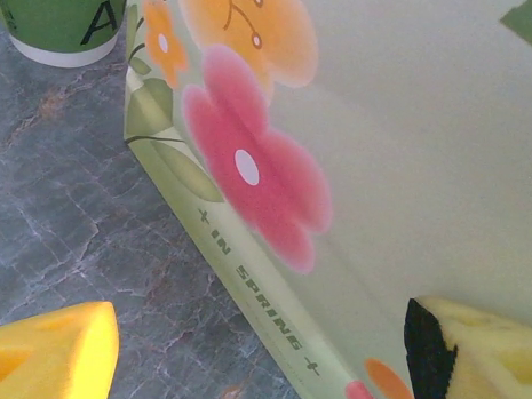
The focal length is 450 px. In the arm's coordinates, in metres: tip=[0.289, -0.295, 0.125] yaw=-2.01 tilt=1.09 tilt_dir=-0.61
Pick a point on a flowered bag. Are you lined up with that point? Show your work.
Flowered bag: pixel (376, 72)
Going straight down, the gripper lands at: (176, 393)
Gap right in the picture: about 0.010 m
Gap up in the picture: about 0.035 m
Picture right, in the arm's axes = (cos(yaw), sin(yaw)) = (cos(-2.01), sin(-2.01)) = (-0.425, -0.905)
Picture up, in the arm's axes = (-sin(yaw), cos(yaw)) = (0.905, -0.425)
Move = gap right * picture right + gap up * picture up = 0.010 * (-0.425, -0.905) + 0.035 * (0.905, -0.425) = (0.027, -0.024) m
Goal = tip + move = (0.289, -0.295) + (0.027, -0.024) = (0.316, -0.319) m
Distance to move = sqrt(0.027^2 + (-0.024)^2) = 0.036 m
Lined up (within 0.02 m)? 0.036 >= 0.02, so no
